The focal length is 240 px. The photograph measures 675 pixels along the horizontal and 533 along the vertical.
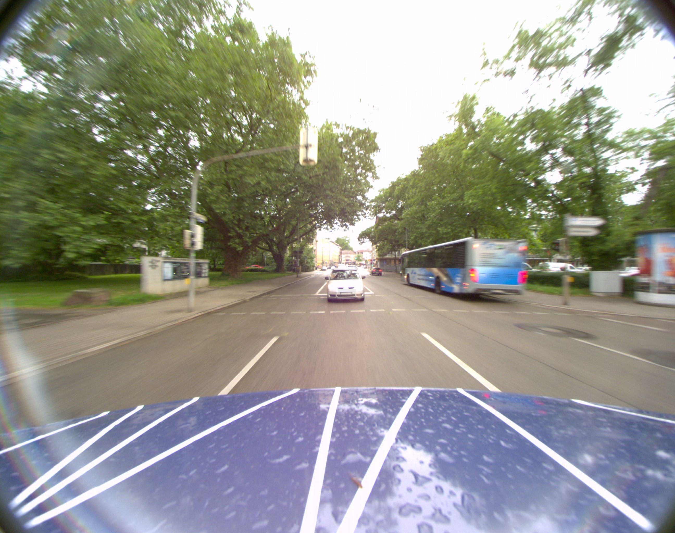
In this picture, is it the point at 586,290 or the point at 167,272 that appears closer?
the point at 167,272

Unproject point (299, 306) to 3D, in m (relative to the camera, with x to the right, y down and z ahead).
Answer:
(-1.71, 1.61, 10.27)

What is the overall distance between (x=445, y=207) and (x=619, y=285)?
12.9 metres

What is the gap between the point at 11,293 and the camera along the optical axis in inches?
480

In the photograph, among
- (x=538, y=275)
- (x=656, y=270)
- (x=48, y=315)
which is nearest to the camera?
(x=48, y=315)

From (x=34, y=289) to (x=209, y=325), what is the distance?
16.1 m

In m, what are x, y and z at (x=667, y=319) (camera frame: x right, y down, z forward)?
(11.39, 1.73, 8.20)

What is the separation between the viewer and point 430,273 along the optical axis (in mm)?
14847

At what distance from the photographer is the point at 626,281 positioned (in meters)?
12.6

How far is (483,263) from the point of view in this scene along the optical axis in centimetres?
989

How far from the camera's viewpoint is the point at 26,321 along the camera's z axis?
273 inches

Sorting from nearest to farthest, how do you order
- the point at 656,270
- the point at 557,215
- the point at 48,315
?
the point at 48,315 → the point at 656,270 → the point at 557,215

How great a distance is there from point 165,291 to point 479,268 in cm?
1465

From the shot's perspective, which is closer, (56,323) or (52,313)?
(56,323)

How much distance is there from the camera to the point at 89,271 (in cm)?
2432

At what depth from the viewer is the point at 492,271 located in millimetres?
9860

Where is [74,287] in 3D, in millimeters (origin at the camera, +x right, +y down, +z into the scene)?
(-17456, 1209, 15630)

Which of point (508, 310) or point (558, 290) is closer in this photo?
point (508, 310)

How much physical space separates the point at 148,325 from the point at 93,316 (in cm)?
269

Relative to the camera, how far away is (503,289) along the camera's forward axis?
388 inches

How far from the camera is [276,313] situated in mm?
8906

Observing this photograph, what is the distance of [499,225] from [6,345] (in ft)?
96.4

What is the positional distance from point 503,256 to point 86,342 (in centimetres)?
1354
